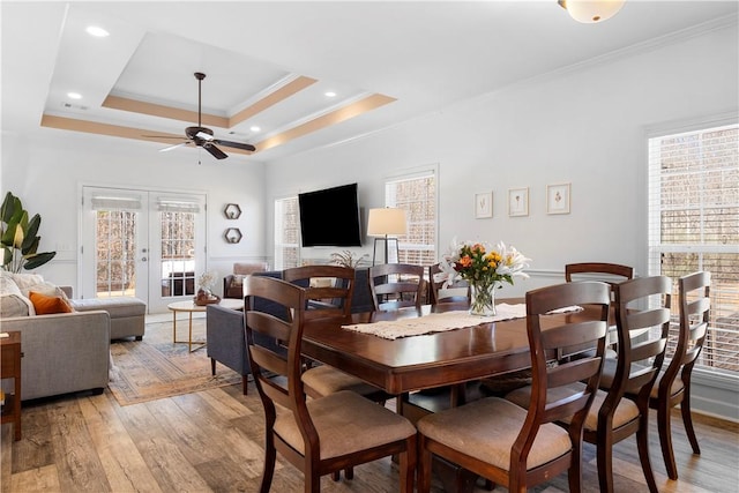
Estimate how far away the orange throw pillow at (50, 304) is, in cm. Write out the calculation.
Edge pixels: (31, 303), (69, 303)
Real size ~ 28.3 cm
Size in the image = 69 - 31 = 38 px
Focal length ~ 450 px
Distance = focal length * real size / size in the image = 450 * 28.3 / 38 = 335.1 cm
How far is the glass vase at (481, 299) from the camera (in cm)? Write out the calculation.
Edge pixels: (483, 284), (483, 316)
Real size ~ 16.4 cm
Size in the image = 316 - 284 = 32 px
Distance = focal length * real size / size in the image = 450 * 16.4 / 32 = 230.6 cm
